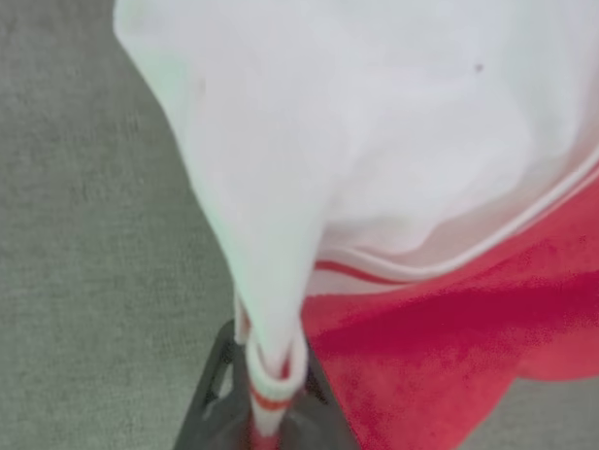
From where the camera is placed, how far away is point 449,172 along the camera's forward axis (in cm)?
14.6

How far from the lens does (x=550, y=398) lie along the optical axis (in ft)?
0.60

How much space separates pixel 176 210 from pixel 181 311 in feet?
0.11

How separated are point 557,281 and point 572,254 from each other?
0.01 metres

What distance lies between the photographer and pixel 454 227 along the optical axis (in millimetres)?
150

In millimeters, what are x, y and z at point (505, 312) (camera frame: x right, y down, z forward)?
(67, 29, 160)

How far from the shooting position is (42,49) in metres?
0.15

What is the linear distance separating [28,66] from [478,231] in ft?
0.49

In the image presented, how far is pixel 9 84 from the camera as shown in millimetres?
146

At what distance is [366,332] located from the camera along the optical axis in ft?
0.46

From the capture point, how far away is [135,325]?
0.15m

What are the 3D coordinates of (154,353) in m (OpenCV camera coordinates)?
(-0.048, 0.043, 0.153)

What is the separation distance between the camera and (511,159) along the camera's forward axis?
154 mm

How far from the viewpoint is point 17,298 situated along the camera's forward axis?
0.15 meters

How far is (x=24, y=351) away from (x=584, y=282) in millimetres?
192

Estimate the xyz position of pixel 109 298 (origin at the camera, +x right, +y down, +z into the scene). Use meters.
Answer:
(-0.062, 0.024, 0.150)

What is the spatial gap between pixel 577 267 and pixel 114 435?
0.554 feet

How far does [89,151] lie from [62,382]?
0.08 metres
